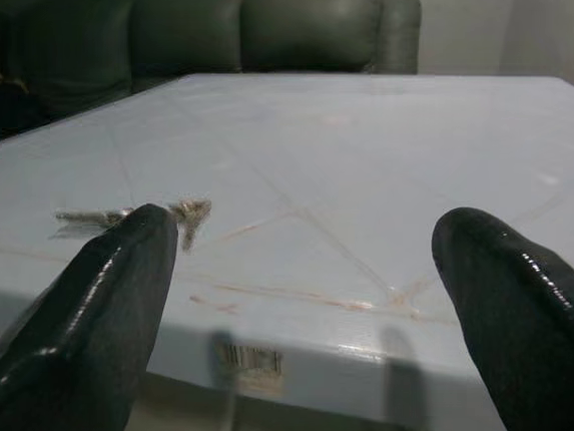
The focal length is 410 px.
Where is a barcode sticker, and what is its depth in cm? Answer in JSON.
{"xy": [255, 368], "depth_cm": 17.8}
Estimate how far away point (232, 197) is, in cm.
31.7
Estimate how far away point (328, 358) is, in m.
0.170
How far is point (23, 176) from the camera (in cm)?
37.7
